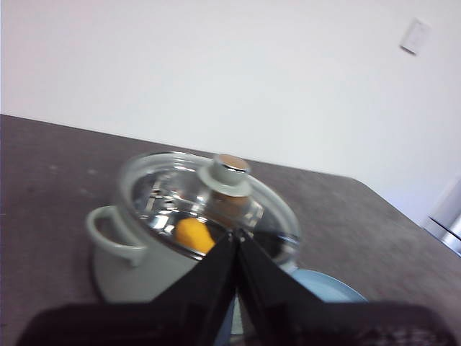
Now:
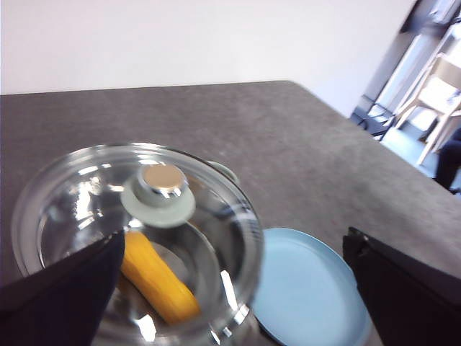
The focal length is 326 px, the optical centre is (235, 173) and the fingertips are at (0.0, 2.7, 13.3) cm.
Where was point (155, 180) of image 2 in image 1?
[227, 161]
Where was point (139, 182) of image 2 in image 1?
[214, 164]
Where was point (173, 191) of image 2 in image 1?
[238, 170]
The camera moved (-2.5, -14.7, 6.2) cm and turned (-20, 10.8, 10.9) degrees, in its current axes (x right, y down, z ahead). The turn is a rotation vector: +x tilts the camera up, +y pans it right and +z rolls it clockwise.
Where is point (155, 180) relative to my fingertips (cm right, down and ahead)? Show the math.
In image 1: (227, 161)
Lens distortion: small
Without the rotation = (227, 161) rotated by (20, -10.8, -10.9) degrees = (147, 47)
Shift in y = 47 − 180 = -133 px
Pixels from centre = 47 − 173 = -126 px
Depth = (focal length × move down − pixels from centre × move ahead) / shift = (326 × (-14.7) − (-126) × 6.2) / (-133) = (-4792.2 − (-781.2)) / (-133) = -4011 / (-133) = 30.2 cm
Right of the camera = (x − centre x) × depth / focal length = (155 − 235) × 30.2 / 326 = -7.4 cm
Down from the camera = (y − centre y) × depth / focal length = (180 − 173) × 30.2 / 326 = 0.6 cm
Offset = (right, down, depth) − fingertips = (-7.4, 0.6, 30.2) − (0.0, 2.7, 13.3) = (-7.4, -2.1, 16.9) cm
Between the fingers? no
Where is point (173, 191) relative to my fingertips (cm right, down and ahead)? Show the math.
In image 1: (238, 170)
Lens distortion: small
Without the rotation = (238, 170) rotated by (20, -10.8, -10.9) degrees = (161, 56)
Shift in y = 56 − 191 = -135 px
Pixels from centre = 56 − 173 = -117 px
Depth = (focal length × move down − pixels from centre × move ahead) / shift = (326 × (-14.7) − (-117) × 6.2) / (-135) = (-4792.2 − (-725.4)) / (-135) = -4066.8 / (-135) = 30.1 cm
Right of the camera = (x − centre x) × depth / focal length = (173 − 235) × 30.1 / 326 = -5.7 cm
Down from the camera = (y − centre y) × depth / focal length = (191 − 173) × 30.1 / 326 = 1.7 cm
Offset = (right, down, depth) − fingertips = (-5.7, 1.7, 30.1) − (0.0, 2.7, 13.3) = (-5.7, -1.0, 16.8) cm
Between the fingers? no
